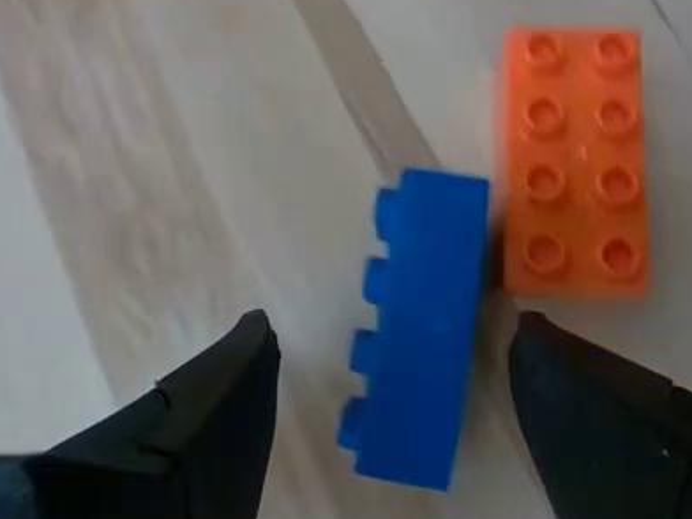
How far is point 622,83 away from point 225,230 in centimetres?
10.6

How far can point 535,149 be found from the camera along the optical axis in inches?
5.16

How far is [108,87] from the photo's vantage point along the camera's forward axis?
16.5 cm

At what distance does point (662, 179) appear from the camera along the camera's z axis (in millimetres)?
152

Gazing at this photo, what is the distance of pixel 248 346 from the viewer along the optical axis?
0.088 m

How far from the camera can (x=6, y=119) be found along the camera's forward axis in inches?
6.52

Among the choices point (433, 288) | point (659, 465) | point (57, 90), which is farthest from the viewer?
point (57, 90)

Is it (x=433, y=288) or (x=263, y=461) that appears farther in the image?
(x=433, y=288)

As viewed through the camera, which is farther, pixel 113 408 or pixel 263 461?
pixel 113 408

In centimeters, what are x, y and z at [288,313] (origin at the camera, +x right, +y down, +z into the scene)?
(-1.5, 1.4, 15.2)

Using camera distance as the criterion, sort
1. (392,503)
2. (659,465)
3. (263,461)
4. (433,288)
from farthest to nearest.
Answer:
1. (392,503)
2. (433,288)
3. (263,461)
4. (659,465)

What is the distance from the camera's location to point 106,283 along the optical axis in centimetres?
15.6

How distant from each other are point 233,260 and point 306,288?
0.070ft

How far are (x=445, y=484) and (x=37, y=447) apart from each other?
0.356ft

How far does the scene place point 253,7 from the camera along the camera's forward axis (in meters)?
0.167

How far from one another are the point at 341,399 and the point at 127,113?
0.101 m

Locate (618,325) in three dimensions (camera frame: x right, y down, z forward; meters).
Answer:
(0.070, 0.017, 0.147)

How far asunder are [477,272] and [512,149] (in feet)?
0.114

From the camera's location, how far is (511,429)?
0.145 meters

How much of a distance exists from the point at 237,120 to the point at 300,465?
0.095 m

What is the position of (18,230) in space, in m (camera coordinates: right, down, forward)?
(-0.093, -0.008, 0.160)

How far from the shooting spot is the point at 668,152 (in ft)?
0.502

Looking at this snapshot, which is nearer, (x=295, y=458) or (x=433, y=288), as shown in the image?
(x=433, y=288)
